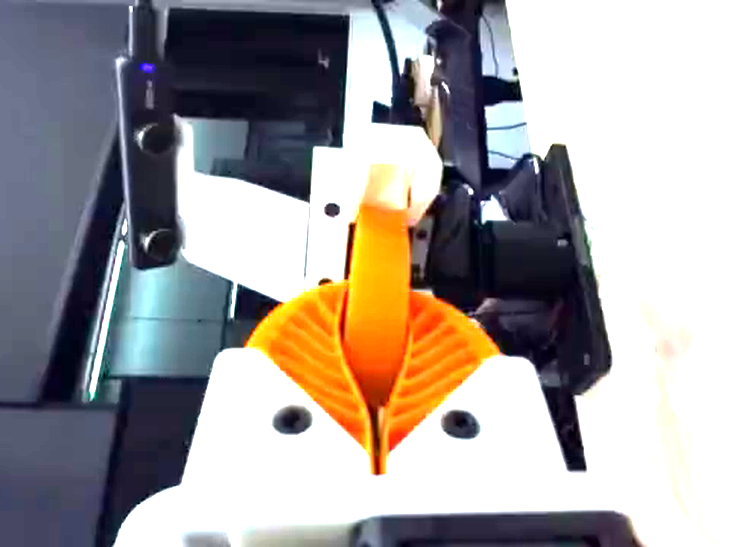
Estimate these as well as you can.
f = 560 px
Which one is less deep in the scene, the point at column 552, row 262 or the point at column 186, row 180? point at column 186, row 180
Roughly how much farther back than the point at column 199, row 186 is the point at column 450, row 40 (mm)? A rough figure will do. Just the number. 703
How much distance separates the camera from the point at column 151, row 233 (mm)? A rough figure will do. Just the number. 297
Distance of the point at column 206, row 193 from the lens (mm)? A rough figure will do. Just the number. 295
